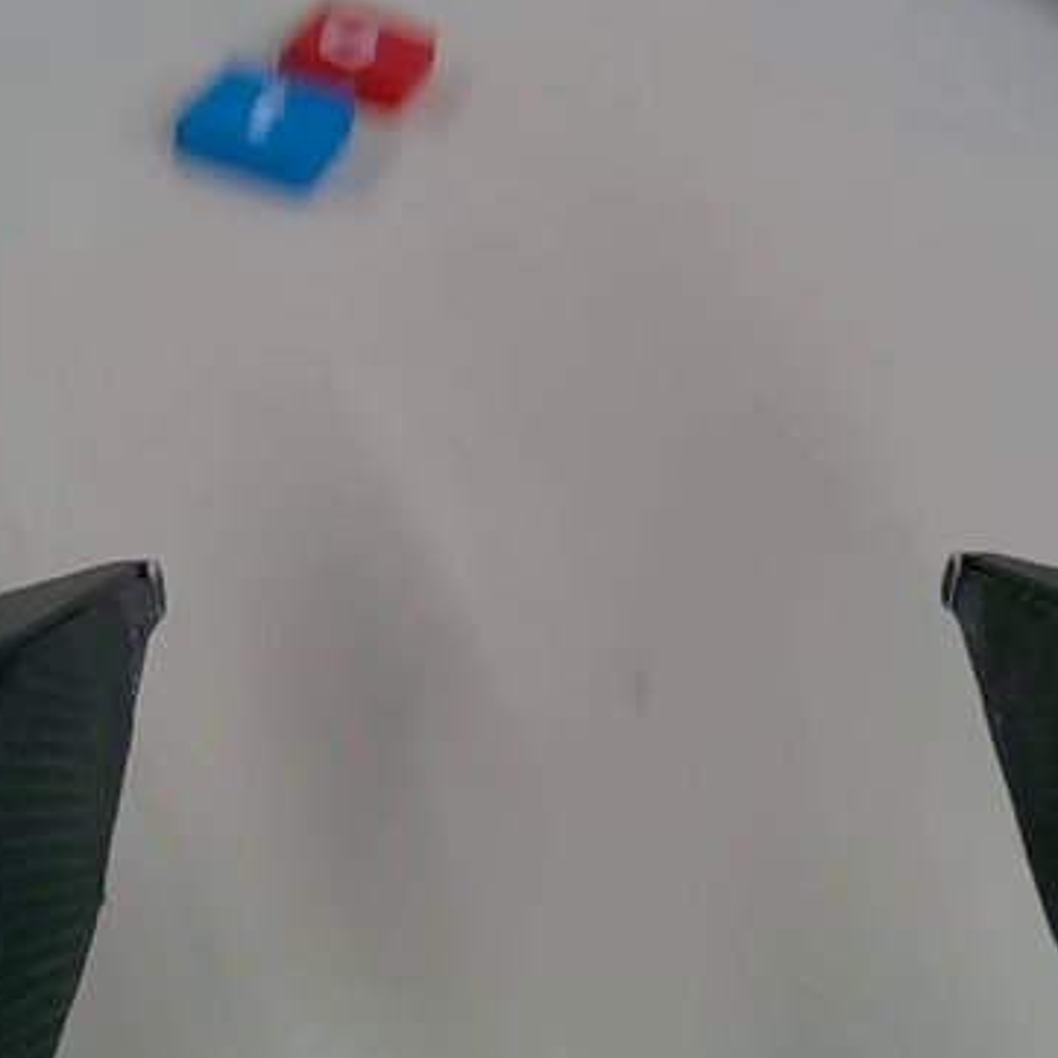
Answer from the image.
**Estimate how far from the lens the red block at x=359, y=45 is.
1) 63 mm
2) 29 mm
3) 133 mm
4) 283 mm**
4)

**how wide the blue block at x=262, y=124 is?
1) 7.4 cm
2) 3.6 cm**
2)

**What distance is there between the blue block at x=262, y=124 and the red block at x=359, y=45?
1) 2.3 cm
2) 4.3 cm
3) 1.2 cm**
2)

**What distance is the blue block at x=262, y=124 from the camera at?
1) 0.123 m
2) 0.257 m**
2)

